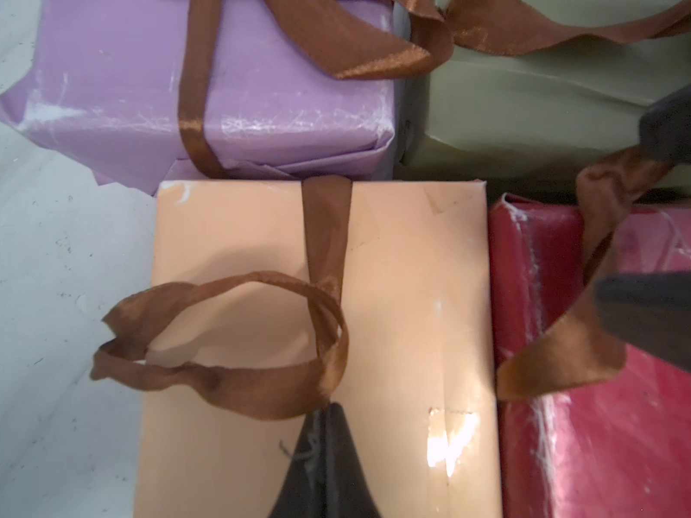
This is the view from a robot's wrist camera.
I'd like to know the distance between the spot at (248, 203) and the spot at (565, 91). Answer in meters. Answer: approximately 0.135 m
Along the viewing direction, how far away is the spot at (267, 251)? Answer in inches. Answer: approximately 4.2 in
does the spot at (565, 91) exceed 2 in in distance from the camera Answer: yes
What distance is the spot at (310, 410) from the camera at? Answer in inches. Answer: approximately 3.5 in
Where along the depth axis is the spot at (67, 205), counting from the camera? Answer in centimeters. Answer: approximately 16.7 cm
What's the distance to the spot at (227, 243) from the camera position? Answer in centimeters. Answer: approximately 10.6 cm
